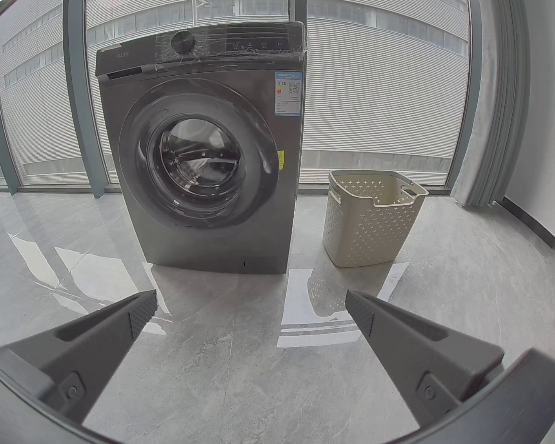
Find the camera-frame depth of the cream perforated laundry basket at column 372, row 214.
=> 71.3 cm
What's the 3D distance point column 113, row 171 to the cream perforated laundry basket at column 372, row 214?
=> 174.9 cm
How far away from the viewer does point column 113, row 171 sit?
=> 125.6 cm
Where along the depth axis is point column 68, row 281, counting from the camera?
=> 60.4 cm
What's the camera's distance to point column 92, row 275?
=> 66.9 cm
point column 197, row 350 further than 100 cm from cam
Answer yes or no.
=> no
